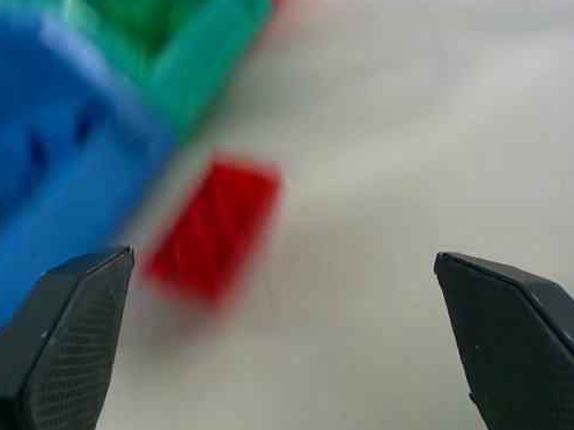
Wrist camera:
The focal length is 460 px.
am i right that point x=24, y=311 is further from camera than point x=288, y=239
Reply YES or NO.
NO.

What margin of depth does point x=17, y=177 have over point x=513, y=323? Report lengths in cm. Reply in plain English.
Something like 11.9 cm.

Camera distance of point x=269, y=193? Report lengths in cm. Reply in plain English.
18.3 cm, roughly.

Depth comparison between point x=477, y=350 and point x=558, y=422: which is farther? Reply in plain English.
Point x=477, y=350 is further.

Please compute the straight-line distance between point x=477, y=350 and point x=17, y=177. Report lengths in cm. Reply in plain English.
roughly 19.4 cm

